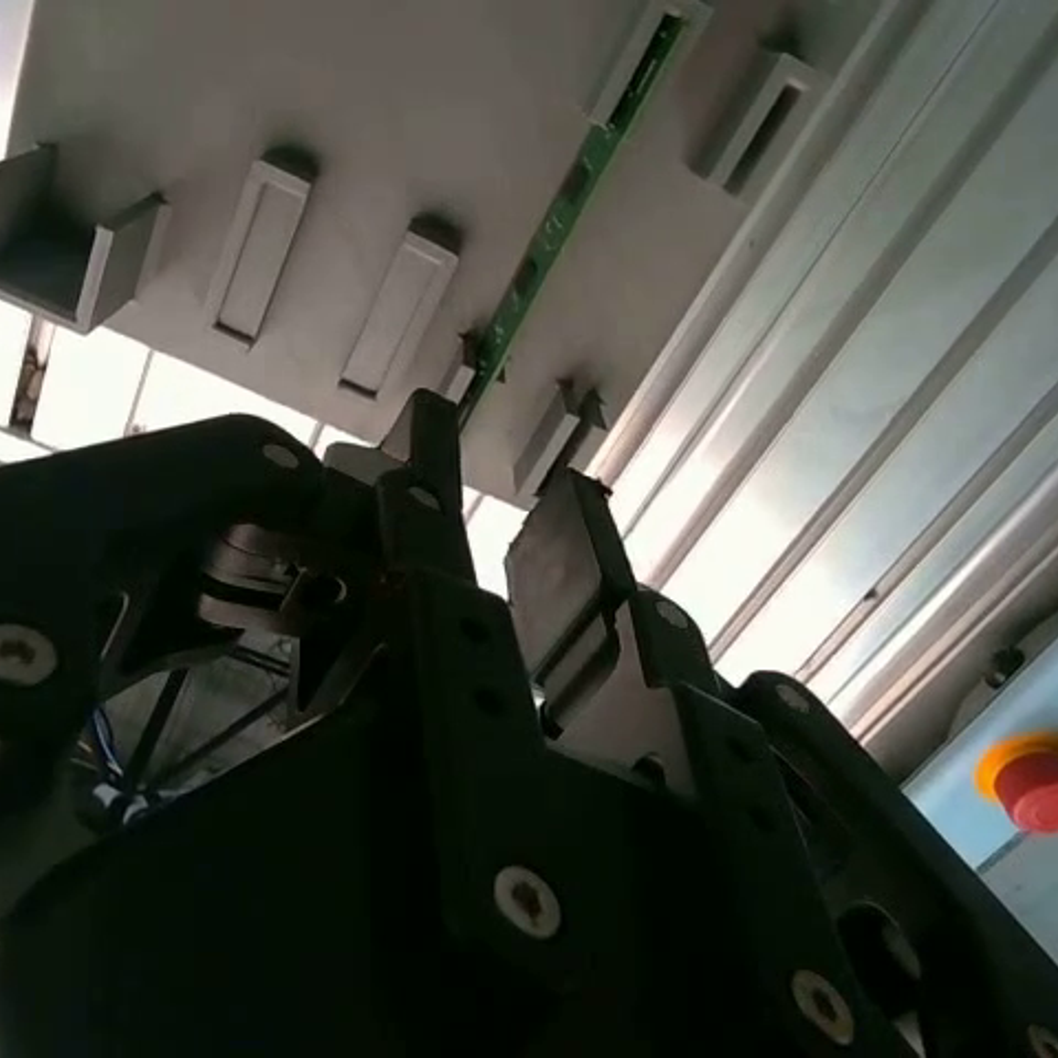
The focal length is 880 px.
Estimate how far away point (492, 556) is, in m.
0.34
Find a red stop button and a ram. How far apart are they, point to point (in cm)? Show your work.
Red stop button: at (1030, 783), depth ≈ 30.5 cm
Ram: at (563, 208), depth ≈ 25.2 cm
Difference across the image ≈ 25.2 cm
Depth difference = 30.5 - 25.2 = 5.3 cm
Distance = √(difference across the image² + depth difference²) = √(25.2² + 5.3²) = 25.8 cm
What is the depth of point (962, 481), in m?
0.31
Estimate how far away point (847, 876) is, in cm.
10.4
